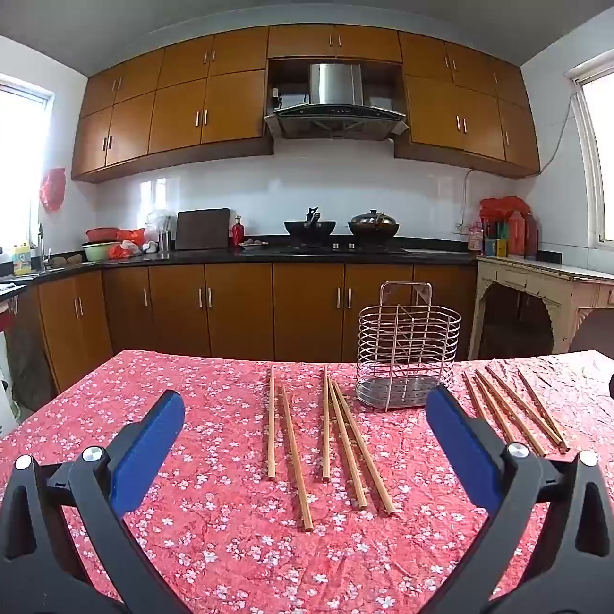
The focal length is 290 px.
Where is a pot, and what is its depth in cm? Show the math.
Pixel: (373, 226)
Edges: (364, 213), (384, 242)
Span in the image = sqrt((384 - 364)^2 + (242 - 213)^2) = 35 px
Real span ≈ 21.3 cm
Depth = focal length * real span / span in the image = 290 * 21.3 / 35 = 176.5 cm
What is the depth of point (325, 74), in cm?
145.7
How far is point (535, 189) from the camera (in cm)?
159.5
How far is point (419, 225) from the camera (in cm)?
198.5
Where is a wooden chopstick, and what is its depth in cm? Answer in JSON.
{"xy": [354, 427], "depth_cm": 33.8}
